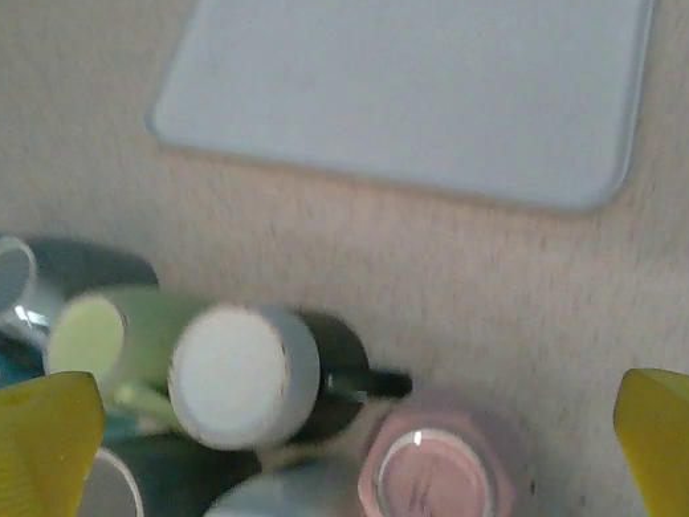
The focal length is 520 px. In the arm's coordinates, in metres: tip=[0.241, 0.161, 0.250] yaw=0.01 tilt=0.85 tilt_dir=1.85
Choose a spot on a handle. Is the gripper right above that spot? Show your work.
Handle: pixel (357, 385)
Where the gripper would land: (455, 395)
Gap right in the image: about -0.056 m
Gap up in the image: about 0.006 m
Image right, in the arm's axes = (cos(yaw), sin(yaw)) = (cos(0.01), sin(0.01)) = (1.000, 0.010)
Image up, in the arm's axes = (-sin(yaw), cos(yaw)) = (-0.010, 1.000)
Move = gap right * image right + gap up * image up = -0.056 * (1.000, 0.010) + 0.006 * (-0.010, 1.000) = (-0.056, 0.005) m
Target = tip + move = (0.241, 0.161) + (-0.056, 0.005) = (0.185, 0.166) m
Length of the move = sqrt((-0.056)^2 + 0.005^2) = 0.056 m
Lined up (within 0.02 m)? 0.056 >= 0.02, so no
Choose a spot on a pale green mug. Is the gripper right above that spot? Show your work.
Pale green mug: pixel (115, 334)
Where the gripper would land: (455, 395)
Gap right in the image: about -0.179 m
Gap up in the image: about 0.032 m
Image right, in the arm's axes = (cos(yaw), sin(yaw)) = (cos(0.01), sin(0.01)) = (1.000, 0.010)
Image up, in the arm's axes = (-sin(yaw), cos(yaw)) = (-0.010, 1.000)
Move = gap right * image right + gap up * image up = -0.179 * (1.000, 0.010) + 0.032 * (-0.010, 1.000) = (-0.179, 0.030) m
Target = tip + move = (0.241, 0.161) + (-0.179, 0.030) = (0.062, 0.191) m
Length of the move = sqrt((-0.179)^2 + 0.030^2) = 0.181 m
Lined up (within 0.02 m)? 0.181 >= 0.02, so no
